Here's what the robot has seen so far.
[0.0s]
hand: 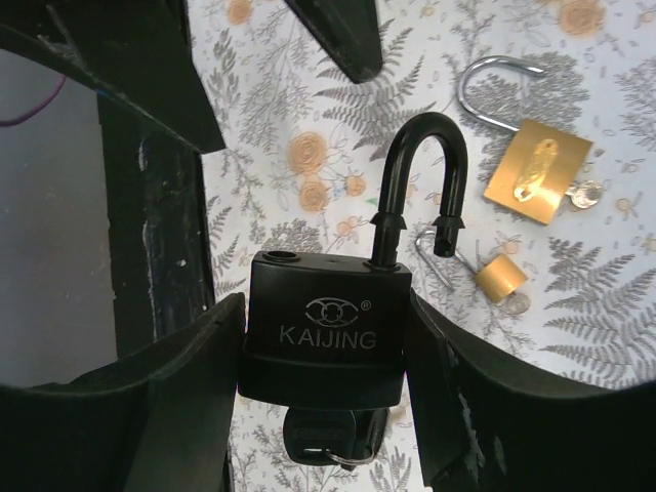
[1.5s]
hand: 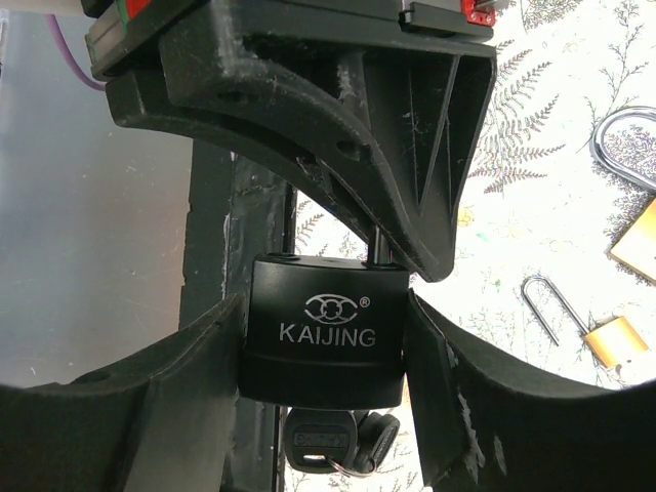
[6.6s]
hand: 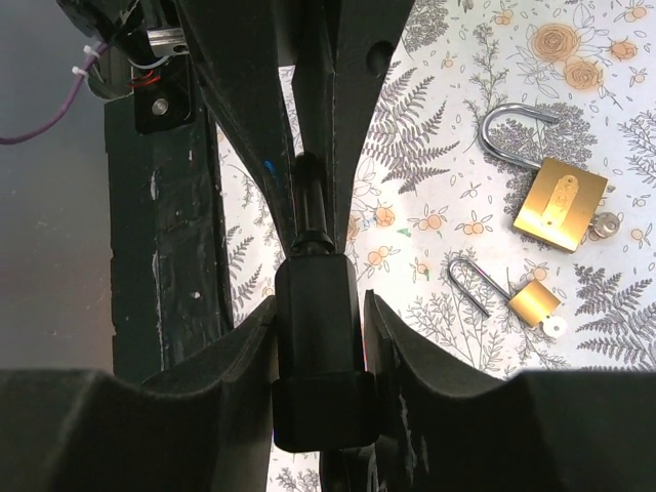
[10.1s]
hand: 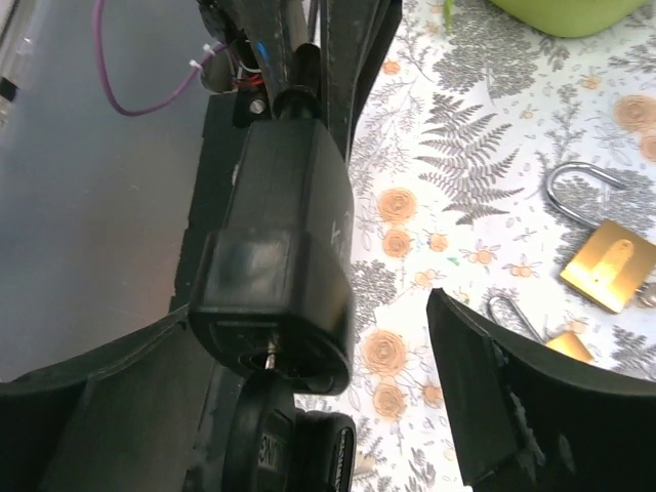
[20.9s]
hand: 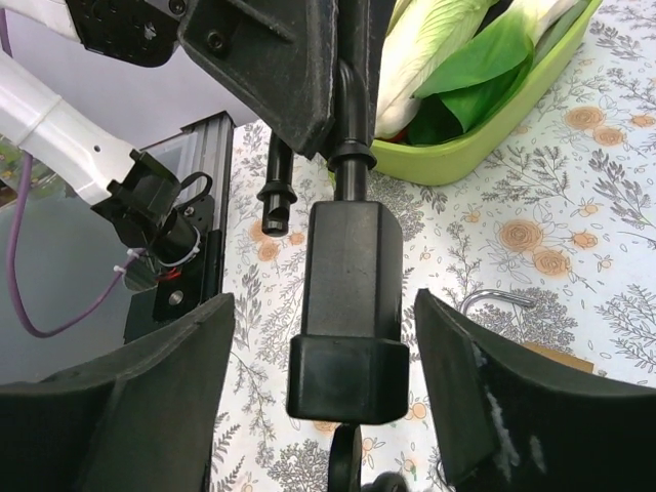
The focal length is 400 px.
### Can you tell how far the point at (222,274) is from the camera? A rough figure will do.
0.50 m

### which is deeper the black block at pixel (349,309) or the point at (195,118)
the point at (195,118)

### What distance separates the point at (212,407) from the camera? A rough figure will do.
0.11 m

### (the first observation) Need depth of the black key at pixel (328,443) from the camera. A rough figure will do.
0.14 m

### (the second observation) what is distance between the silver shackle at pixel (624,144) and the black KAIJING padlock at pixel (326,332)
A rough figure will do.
0.30 m

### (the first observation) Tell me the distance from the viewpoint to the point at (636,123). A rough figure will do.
0.28 m

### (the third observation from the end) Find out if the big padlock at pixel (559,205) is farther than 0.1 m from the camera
yes

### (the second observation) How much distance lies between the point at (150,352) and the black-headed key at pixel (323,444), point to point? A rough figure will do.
0.07 m

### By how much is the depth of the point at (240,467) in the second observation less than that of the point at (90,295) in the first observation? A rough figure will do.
0.07 m

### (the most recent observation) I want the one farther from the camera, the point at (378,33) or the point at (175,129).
the point at (175,129)

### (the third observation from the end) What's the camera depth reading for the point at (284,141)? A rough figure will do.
0.12 m

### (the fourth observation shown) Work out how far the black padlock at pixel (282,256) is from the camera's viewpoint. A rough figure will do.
0.09 m

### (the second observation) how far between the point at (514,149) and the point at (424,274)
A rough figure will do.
0.24 m

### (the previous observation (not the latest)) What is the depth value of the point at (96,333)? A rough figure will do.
0.46 m

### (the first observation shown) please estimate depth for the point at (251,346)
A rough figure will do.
0.13 m

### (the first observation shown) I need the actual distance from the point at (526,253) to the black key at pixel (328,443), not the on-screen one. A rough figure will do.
0.23 m

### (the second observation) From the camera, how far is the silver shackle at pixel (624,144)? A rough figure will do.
0.30 m

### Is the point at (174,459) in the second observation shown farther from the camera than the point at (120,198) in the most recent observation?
no

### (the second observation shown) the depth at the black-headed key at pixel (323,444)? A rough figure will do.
0.13 m

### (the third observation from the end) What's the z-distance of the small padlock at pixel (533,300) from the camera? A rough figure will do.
0.31 m

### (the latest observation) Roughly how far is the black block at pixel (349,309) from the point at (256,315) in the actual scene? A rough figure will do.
0.38 m

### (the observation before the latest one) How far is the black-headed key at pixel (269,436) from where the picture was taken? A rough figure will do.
0.09 m

